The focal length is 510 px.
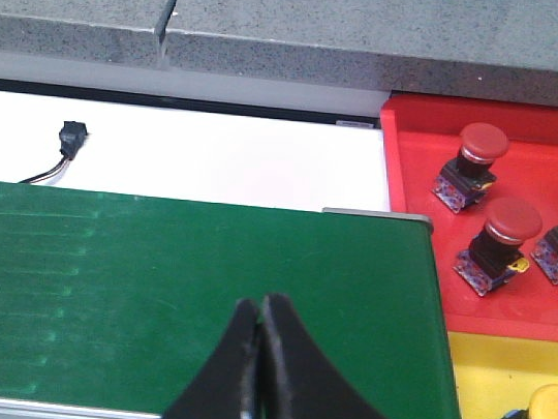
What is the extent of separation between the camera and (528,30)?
0.491 metres

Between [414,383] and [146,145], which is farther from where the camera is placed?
[146,145]

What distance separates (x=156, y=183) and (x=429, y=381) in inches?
11.19

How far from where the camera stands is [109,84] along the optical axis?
517 millimetres

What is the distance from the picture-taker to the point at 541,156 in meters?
0.515

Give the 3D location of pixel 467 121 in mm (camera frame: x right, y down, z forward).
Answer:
(184, -86, 508)

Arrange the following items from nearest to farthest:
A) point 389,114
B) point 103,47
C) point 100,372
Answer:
point 100,372 → point 103,47 → point 389,114

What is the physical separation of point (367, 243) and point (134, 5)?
1.025 feet

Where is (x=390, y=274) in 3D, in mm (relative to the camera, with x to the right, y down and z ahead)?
(72, 42, 336)

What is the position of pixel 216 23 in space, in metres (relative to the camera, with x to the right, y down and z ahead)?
(-0.057, -0.170, 0.461)

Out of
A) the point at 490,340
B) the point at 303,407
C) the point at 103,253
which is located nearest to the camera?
the point at 303,407

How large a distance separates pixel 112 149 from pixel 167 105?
0.082 metres

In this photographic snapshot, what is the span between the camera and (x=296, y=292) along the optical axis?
0.322 m

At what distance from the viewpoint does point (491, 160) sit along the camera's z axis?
0.411m

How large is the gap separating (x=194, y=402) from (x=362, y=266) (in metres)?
0.272

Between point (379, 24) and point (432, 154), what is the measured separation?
0.443 ft

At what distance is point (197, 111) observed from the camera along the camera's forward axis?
0.528 metres

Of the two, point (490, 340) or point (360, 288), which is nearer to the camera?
point (360, 288)

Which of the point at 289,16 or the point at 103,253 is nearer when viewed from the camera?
the point at 103,253

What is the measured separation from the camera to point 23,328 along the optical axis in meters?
0.292

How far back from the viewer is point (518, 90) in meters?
0.470

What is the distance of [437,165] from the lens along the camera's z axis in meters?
0.499

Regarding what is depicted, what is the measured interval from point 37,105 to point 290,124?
10.27 inches
